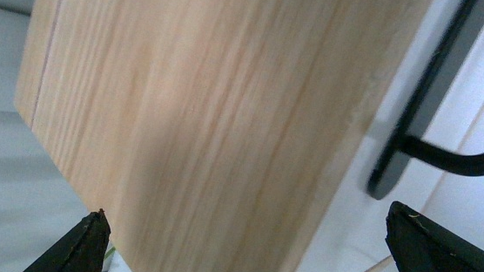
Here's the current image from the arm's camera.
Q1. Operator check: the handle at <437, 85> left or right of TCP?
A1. right

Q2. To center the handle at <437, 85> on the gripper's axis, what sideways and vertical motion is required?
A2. 6.6 cm to the right; 2.7 cm up

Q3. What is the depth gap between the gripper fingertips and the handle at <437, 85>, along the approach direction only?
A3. 2.7 cm

